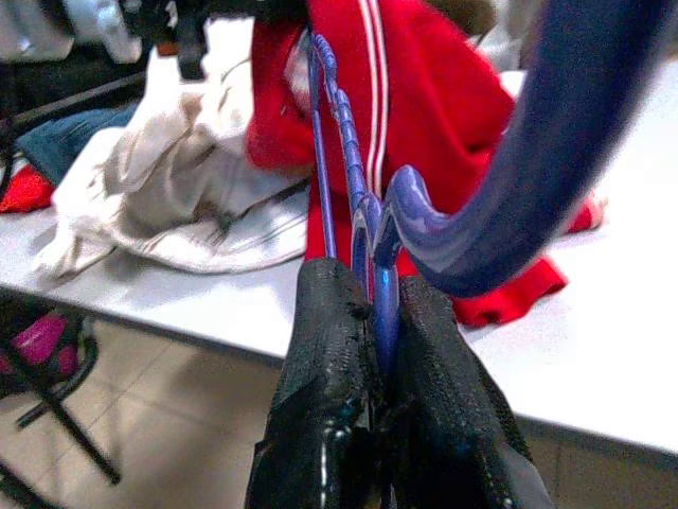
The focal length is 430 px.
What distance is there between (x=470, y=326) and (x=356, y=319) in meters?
0.195

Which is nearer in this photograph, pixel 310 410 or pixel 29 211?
pixel 310 410

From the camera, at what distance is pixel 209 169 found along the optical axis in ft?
1.092

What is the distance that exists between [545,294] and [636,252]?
0.084 meters

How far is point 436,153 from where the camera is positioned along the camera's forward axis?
0.241 m

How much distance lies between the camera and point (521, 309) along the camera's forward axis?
9.46 inches

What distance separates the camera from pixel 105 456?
982 millimetres

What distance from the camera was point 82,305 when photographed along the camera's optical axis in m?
0.323

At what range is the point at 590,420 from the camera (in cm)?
19.2

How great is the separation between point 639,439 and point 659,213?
201 millimetres

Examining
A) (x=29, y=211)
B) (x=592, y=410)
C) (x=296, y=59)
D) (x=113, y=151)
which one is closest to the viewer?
(x=592, y=410)

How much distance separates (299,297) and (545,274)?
0.210m

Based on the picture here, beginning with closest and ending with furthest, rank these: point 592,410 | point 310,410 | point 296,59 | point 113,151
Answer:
point 310,410 → point 592,410 → point 296,59 → point 113,151

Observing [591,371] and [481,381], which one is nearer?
[481,381]

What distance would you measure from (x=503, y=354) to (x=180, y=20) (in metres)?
0.259

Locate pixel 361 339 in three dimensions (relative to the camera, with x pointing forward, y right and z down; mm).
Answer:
(67, 3, 14)

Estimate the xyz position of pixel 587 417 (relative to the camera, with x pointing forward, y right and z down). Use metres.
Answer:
(0.194, 0.113, 0.077)

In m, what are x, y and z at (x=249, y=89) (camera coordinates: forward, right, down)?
(0.339, -0.073, -0.127)

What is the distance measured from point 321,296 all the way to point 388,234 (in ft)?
0.053

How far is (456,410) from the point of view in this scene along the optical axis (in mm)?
56

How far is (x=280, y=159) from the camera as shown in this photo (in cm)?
27.8

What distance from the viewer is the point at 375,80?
0.220m

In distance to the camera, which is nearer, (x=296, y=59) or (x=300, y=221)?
(x=296, y=59)
